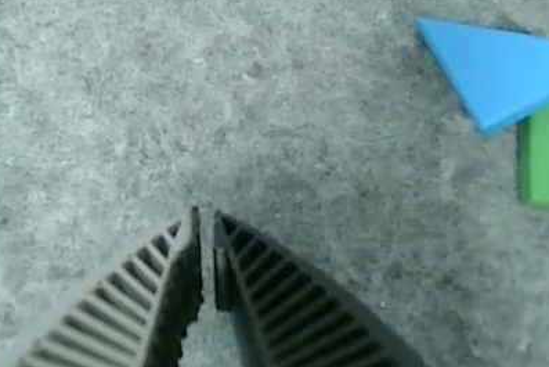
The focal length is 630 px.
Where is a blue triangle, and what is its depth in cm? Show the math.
Pixel: (510, 71)
Edges: (509, 124), (524, 33)
Apparent size = sqrt((524 - 509)**2 + (124 - 33)**2) = 92 px
Actual size ~ 2.0 cm
Depth = focal length * actual size / apparent size = 630 * 2.0 / 92 = 13.7 cm
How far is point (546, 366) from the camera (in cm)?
13.6
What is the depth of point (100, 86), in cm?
14.9
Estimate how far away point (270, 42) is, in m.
0.15
